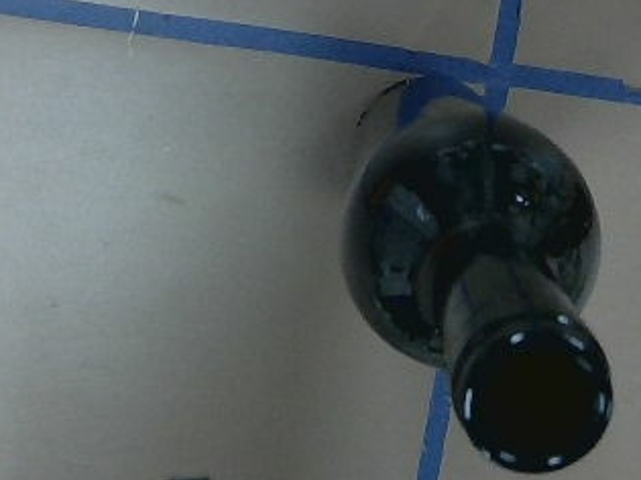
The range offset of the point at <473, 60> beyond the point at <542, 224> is 0.162 m.
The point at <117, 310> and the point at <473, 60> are 0.189 m apart.
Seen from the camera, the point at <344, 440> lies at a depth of 0.439 m.
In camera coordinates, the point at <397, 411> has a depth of 0.435 m.
